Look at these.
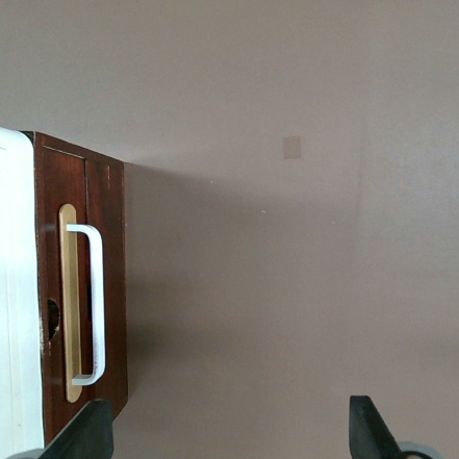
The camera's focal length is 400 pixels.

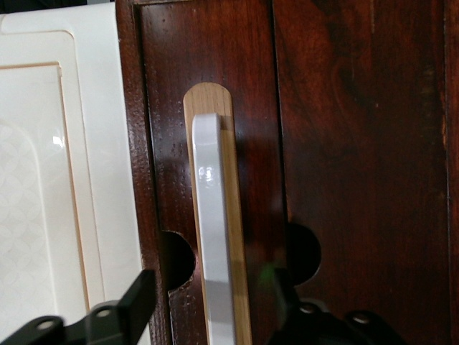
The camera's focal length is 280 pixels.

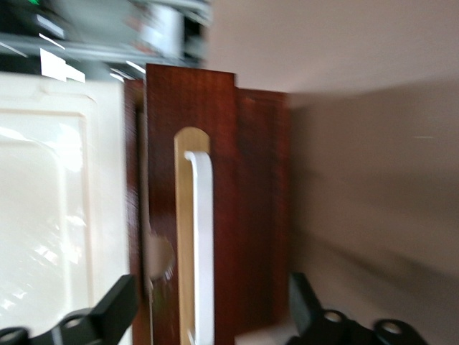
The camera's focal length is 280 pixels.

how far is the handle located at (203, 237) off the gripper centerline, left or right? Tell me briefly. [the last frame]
Something like 1.0 cm left.

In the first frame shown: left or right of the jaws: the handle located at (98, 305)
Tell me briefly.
Looks like left.

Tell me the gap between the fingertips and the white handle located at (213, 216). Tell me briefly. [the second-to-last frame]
3.8 cm away.

